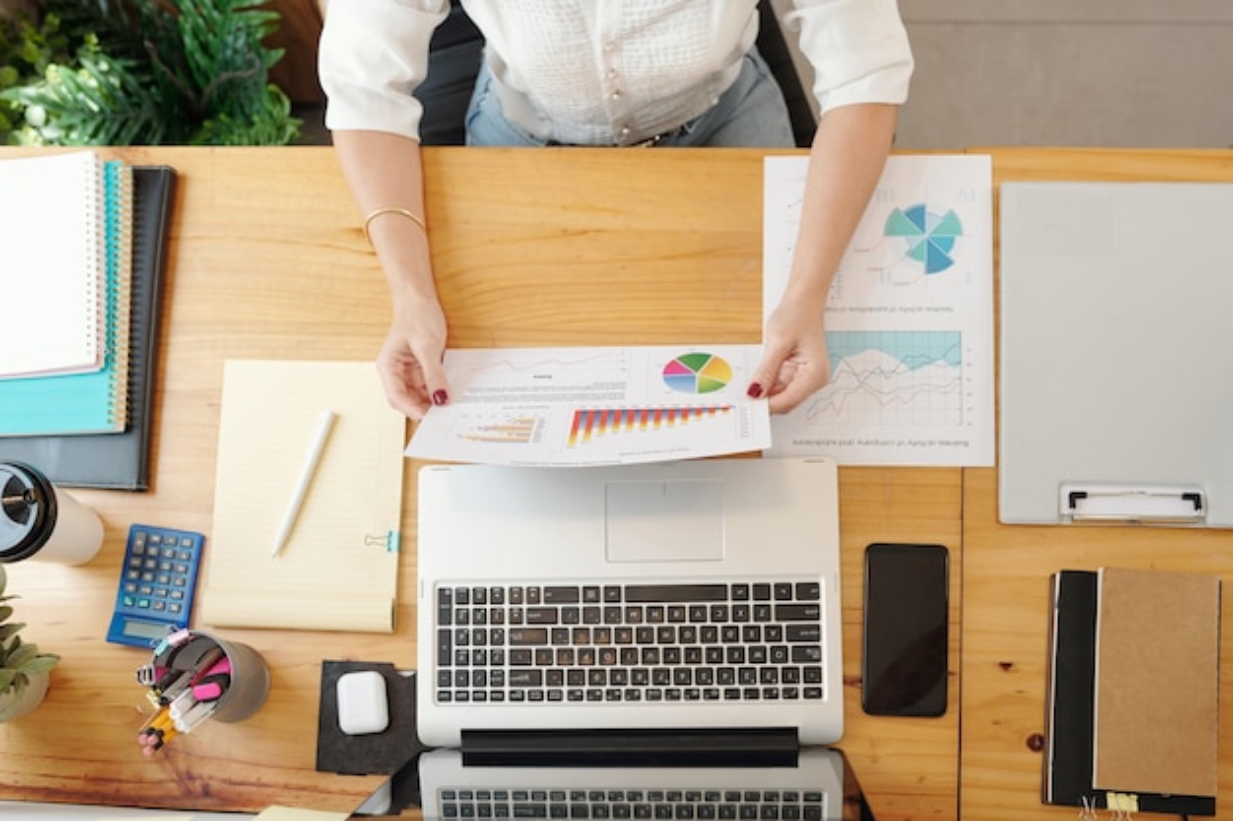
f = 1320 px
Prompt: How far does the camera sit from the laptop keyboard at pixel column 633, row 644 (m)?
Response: 1.145 metres

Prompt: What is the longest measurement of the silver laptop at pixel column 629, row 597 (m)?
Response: 0.363 metres

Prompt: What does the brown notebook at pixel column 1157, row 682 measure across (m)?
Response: 0.104 metres

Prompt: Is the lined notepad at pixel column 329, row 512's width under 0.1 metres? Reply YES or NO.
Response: NO

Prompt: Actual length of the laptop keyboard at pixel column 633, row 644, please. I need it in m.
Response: 0.331 metres

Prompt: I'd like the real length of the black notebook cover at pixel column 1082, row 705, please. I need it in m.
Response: 0.205 metres

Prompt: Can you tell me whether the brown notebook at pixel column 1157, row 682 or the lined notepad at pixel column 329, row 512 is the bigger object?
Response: the lined notepad

